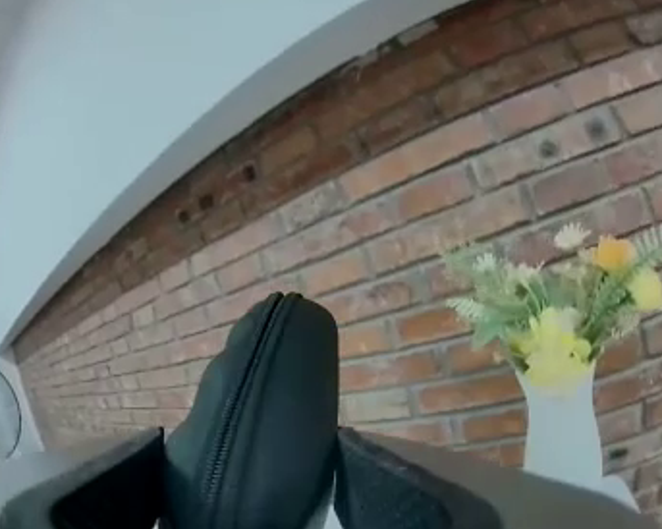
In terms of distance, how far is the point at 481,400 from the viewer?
0.413 meters

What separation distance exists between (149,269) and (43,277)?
44.3 cm

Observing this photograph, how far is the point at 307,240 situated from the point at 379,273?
0.130 metres

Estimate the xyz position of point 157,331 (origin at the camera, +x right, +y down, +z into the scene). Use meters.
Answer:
(-0.438, 0.171, 0.641)

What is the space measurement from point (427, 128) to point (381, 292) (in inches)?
9.98

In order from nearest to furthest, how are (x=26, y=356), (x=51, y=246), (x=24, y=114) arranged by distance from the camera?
(x=51, y=246) → (x=24, y=114) → (x=26, y=356)

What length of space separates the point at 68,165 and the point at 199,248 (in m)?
0.439

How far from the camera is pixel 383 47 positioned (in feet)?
1.408

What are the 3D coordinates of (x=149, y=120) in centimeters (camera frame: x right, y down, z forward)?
(-30.0, -26.2, 41.7)

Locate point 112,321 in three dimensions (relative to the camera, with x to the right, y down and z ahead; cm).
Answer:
(-66.0, 17.2, 71.6)

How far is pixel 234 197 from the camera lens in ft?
1.764

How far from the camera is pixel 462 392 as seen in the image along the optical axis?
0.423 m

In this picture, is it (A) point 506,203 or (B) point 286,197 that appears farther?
(B) point 286,197

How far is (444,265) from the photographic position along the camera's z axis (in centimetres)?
42.9

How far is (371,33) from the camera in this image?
1.195 feet

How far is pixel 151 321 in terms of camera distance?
645 millimetres

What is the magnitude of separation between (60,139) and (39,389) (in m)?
1.617

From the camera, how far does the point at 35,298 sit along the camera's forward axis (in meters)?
0.728

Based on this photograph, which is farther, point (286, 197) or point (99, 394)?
point (99, 394)

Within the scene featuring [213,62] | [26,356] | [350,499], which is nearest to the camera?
[350,499]

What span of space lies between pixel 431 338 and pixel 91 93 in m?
0.860

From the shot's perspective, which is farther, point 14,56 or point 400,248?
point 14,56

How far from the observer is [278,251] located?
514 mm
